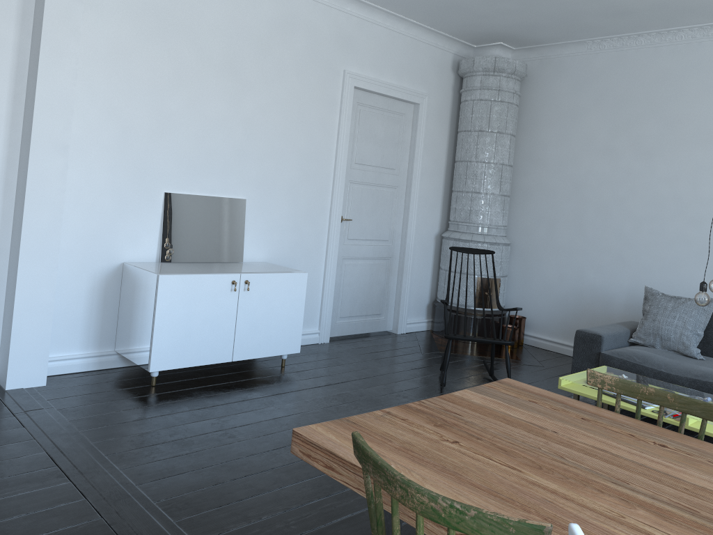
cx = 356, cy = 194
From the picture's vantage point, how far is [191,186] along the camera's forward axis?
4.57m

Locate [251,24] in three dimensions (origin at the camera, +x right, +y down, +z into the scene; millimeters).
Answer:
(-829, -1341, 4848)

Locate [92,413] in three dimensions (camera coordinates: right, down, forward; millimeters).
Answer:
(-1464, 1216, 3406)

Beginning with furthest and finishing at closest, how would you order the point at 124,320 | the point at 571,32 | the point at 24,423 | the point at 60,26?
the point at 571,32, the point at 124,320, the point at 60,26, the point at 24,423

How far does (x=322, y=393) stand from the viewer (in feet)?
13.5

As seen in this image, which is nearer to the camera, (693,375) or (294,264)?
(693,375)

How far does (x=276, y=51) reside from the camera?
502 cm

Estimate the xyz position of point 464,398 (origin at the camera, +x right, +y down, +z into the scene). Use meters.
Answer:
(0.35, 0.67, 2.00)

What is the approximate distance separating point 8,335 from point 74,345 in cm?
49

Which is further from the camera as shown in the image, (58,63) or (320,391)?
(320,391)

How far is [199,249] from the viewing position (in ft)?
15.1

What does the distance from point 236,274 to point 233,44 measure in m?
1.79

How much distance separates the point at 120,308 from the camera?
4.22 metres

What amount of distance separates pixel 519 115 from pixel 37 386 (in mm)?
5110

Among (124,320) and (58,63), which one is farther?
(124,320)

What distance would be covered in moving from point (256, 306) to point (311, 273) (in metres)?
1.11

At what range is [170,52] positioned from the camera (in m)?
4.39

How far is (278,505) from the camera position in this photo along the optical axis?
8.54 feet

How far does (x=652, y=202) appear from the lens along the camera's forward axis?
219 inches

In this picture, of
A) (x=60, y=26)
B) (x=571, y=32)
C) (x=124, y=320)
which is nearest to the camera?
(x=60, y=26)

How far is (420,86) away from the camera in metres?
6.26

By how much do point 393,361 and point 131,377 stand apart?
210 centimetres

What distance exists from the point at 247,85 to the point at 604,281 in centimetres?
375
